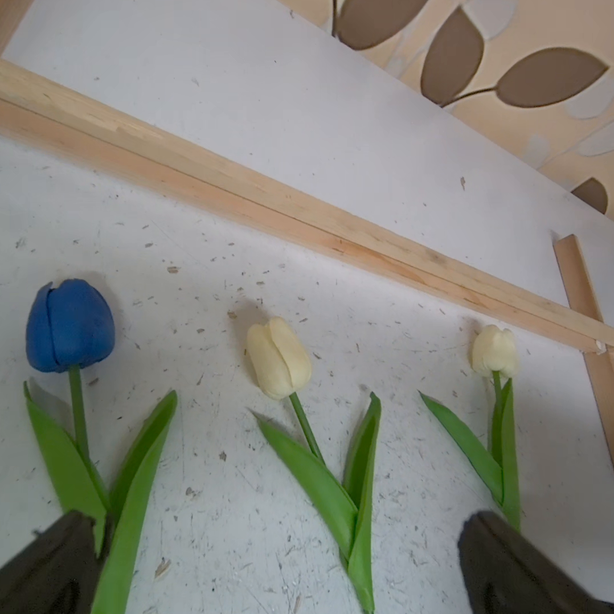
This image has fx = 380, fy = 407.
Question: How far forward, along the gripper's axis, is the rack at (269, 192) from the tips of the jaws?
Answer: about 186mm

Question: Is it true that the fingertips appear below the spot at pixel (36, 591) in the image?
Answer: no

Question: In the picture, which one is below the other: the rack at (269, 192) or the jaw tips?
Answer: the jaw tips

